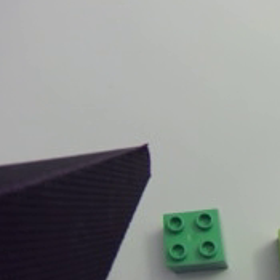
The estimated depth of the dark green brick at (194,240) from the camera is 19.0 centimeters.
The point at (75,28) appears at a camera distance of 34.7 centimeters.
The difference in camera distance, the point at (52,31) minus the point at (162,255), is 14.3 centimeters.
